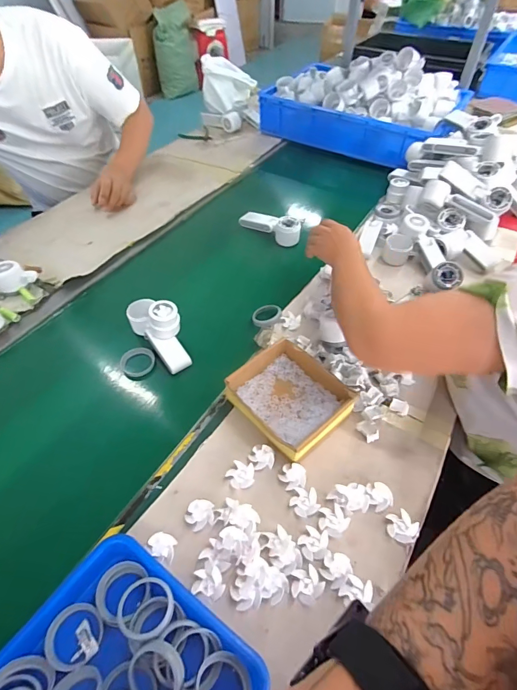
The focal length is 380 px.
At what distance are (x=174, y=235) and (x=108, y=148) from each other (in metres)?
0.579

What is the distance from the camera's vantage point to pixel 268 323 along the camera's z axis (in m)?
0.764

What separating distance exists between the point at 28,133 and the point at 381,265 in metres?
1.085

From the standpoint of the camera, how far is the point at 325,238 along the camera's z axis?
752 millimetres

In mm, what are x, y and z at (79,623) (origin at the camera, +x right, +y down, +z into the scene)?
(-206, 321, 441)

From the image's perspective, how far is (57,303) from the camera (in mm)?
810

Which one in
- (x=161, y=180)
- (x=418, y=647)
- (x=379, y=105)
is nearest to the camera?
(x=418, y=647)

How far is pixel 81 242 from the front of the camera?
95.2 centimetres

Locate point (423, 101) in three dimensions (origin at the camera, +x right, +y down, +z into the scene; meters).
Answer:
(0.552, -0.814, 1.281)

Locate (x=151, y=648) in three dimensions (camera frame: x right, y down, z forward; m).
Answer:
(-0.114, 0.322, 0.406)

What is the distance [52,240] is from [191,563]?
84.4 centimetres

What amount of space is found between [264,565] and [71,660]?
0.760 ft

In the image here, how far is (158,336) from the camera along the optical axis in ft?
2.309

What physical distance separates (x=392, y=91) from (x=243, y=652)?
1.527 m

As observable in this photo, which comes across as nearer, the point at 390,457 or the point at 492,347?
the point at 492,347

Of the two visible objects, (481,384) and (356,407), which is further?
(356,407)

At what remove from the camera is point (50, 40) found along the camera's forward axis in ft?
3.260

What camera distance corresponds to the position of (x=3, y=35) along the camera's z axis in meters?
0.969

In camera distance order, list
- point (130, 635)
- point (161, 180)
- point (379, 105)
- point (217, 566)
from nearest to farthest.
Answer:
point (130, 635) → point (217, 566) → point (161, 180) → point (379, 105)

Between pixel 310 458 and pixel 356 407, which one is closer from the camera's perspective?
pixel 310 458

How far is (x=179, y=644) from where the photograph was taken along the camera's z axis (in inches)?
16.68

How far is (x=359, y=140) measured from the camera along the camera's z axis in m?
1.291

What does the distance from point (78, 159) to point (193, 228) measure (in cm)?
59.4
